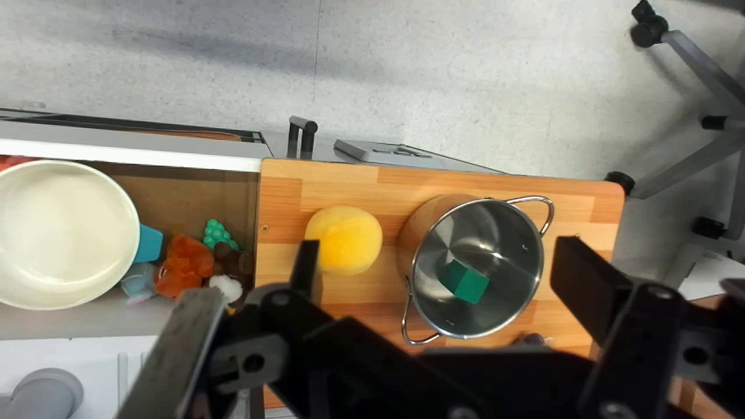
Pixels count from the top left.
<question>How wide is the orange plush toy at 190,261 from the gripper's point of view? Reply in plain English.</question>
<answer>Best guess: 0.039 m.</answer>
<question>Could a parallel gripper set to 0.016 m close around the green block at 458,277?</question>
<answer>No.</answer>
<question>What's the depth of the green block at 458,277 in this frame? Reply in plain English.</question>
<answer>The depth is 0.412 m.</answer>
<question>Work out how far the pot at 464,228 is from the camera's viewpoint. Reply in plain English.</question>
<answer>Maybe 0.430 m.</answer>
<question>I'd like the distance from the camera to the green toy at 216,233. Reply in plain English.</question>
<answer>0.447 m from the camera.</answer>
